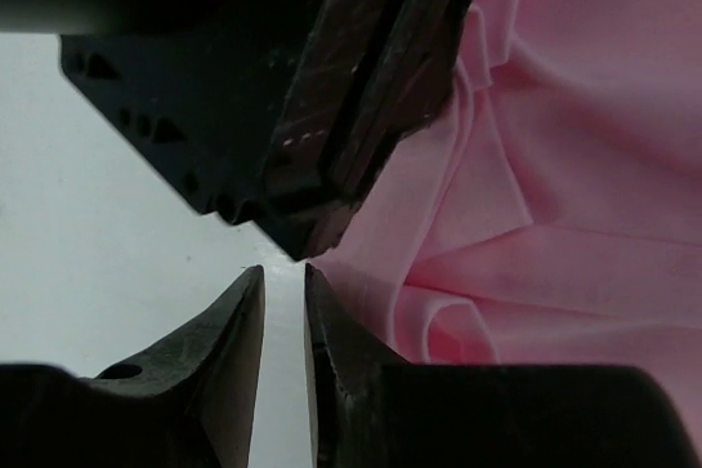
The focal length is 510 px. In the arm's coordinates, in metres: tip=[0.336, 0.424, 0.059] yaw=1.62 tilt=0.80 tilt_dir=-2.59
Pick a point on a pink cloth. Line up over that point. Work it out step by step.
Pink cloth: at (548, 169)
Where the gripper would land: (335, 249)
Error right in the image ~ 0.067 m
Error up in the image ~ 0.032 m
Image right, in the arm's axes = (cos(yaw), sin(yaw)) = (cos(1.62), sin(1.62)) = (-0.049, 0.999)
Image up, in the arm's axes = (-sin(yaw), cos(yaw)) = (-0.999, -0.049)
Move = error right * image right + error up * image up = 0.067 * (-0.049, 0.999) + 0.032 * (-0.999, -0.049) = (-0.035, 0.065) m
Goal = tip + move = (0.336, 0.424) + (-0.035, 0.065) = (0.301, 0.489) m
Length of the move = sqrt((-0.035)**2 + 0.065**2) = 0.074 m
Lined up before moving (within 0.02 m)? 0.074 >= 0.02, so no
